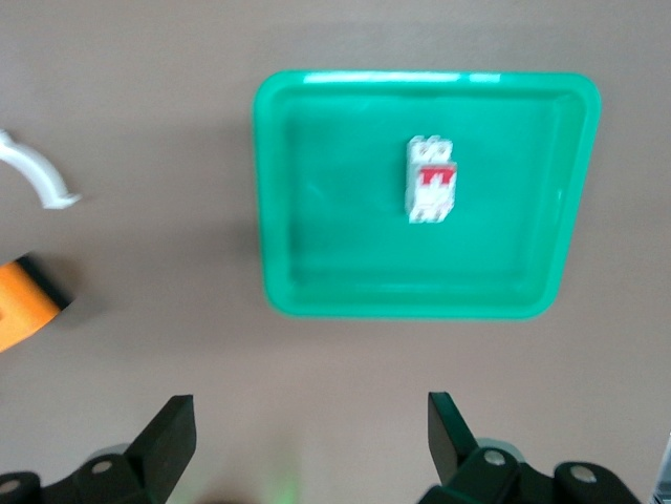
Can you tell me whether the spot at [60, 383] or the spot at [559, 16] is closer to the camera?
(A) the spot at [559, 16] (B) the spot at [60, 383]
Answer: (A) the spot at [559, 16]
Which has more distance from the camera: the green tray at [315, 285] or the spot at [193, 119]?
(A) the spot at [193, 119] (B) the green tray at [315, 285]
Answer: (B) the green tray at [315, 285]
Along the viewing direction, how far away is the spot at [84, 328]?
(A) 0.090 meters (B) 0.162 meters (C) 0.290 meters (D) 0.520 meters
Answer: (D) 0.520 meters
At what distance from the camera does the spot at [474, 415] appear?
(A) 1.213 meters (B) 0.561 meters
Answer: (B) 0.561 meters
